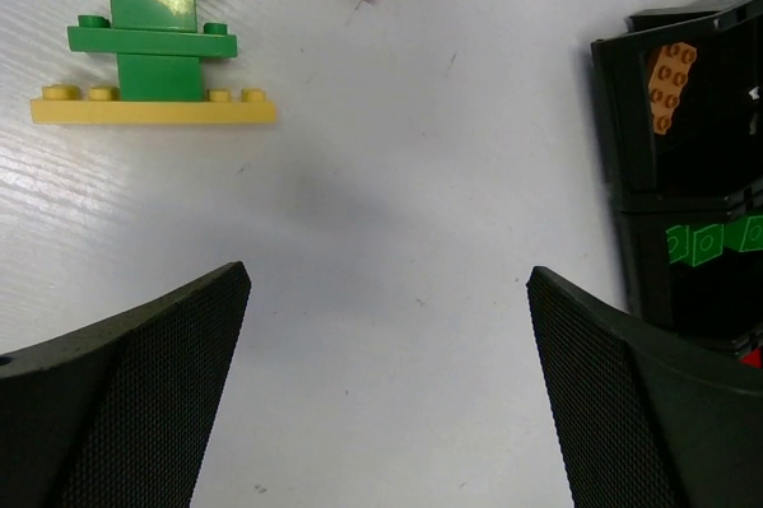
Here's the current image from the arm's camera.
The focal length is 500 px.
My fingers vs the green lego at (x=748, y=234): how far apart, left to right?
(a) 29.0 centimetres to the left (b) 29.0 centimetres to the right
b

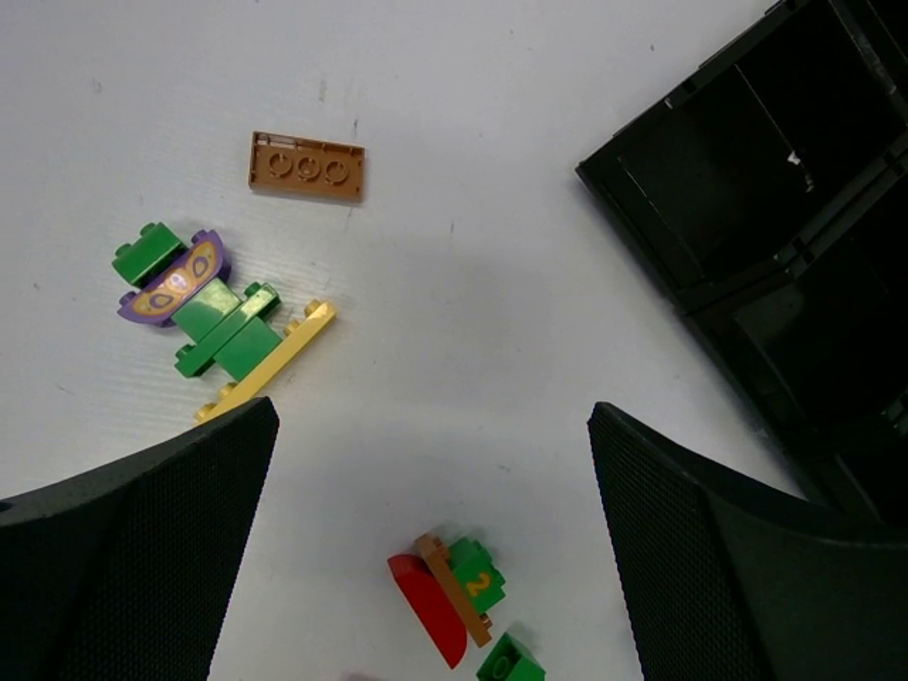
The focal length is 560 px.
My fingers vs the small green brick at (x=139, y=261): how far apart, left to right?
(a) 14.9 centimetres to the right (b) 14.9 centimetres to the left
b

